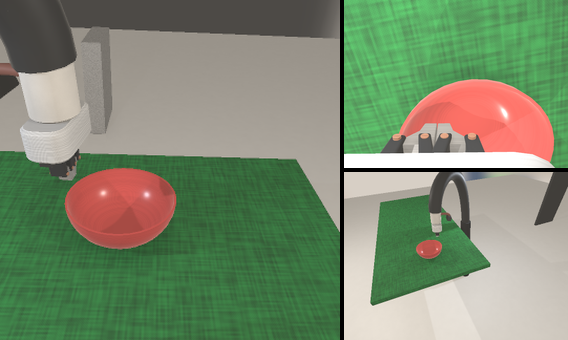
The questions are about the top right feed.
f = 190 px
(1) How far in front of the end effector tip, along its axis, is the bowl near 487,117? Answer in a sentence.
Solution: Along where the gripper points, the separation between its tips and the bowl near 487,117 is 0.112 metres.
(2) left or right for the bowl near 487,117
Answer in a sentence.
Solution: Relative to the gripper, the bowl near 487,117 is on the right.
